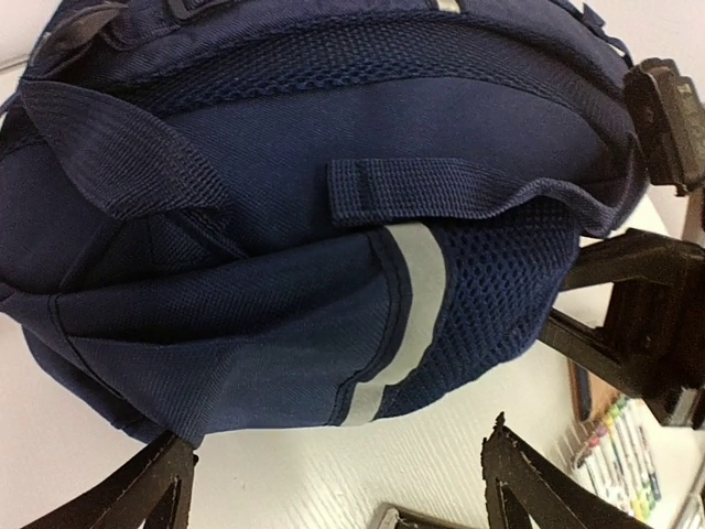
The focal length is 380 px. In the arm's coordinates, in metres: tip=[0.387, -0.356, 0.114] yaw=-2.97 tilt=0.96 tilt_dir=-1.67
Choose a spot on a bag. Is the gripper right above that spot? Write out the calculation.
Bag: at (302, 212)
Spot straight below the gripper: (273, 438)
Offset right in the image ~ -0.018 m, after correcting for the viewing angle (in raw pixels, the point is right of the landing spot)
Offset up in the image ~ 0.060 m
Image right, in the arm's axes = (cos(yaw), sin(yaw)) = (cos(-2.97), sin(-2.97)) = (-0.985, -0.171)
Image up, in the arm's axes = (-sin(yaw), cos(yaw)) = (0.171, -0.985)
Move = offset right * image right + offset up * image up = -0.018 * (-0.985, -0.171) + 0.060 * (0.171, -0.985) = (0.028, -0.056) m
Goal = tip + move = (0.387, -0.356) + (0.028, -0.056) = (0.415, -0.412) m
Length of the move = sqrt(0.028**2 + (-0.056)**2) = 0.063 m
Lined up (within 0.02 m)? 0.063 >= 0.02, so no
